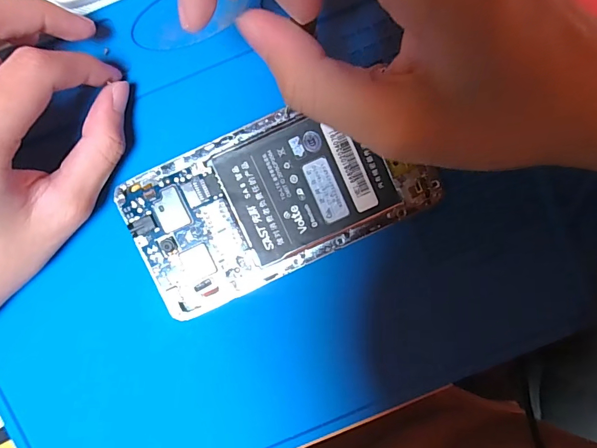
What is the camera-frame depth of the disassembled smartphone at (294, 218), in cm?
18.9
